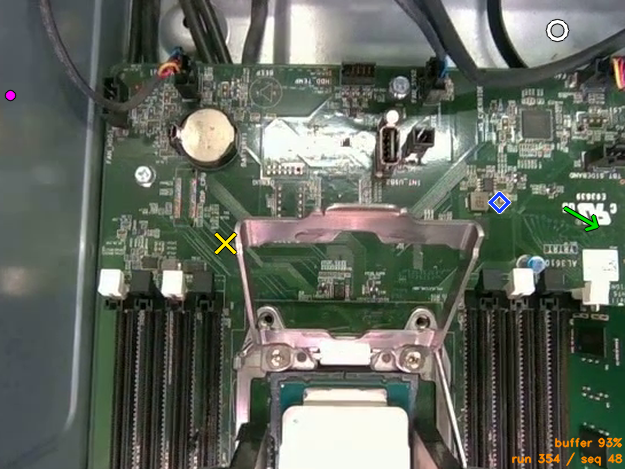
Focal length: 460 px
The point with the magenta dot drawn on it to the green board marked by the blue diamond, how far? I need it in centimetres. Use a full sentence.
In the real scene, the point with the magenta dot drawn on it and the green board marked by the blue diamond are separated by 15.9 cm, point to point.

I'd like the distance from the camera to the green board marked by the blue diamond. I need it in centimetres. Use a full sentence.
Looking through the camera, the green board marked by the blue diamond is about 16.8 cm away.

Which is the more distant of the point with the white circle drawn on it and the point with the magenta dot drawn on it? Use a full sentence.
Comparing the point with the magenta dot drawn on it and the point with the white circle drawn on it, the more distant object is the point with the white circle drawn on it.

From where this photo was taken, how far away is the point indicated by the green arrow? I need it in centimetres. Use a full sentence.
The depth of the point indicated by the green arrow is 16.7 cm.

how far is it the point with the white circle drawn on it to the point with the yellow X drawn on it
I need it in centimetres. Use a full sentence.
The point with the white circle drawn on it and the point with the yellow X drawn on it sit about 16.2 cm from each other.

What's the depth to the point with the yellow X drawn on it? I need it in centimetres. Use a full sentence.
The range from the camera to the point with the yellow X drawn on it is 16.6 cm.

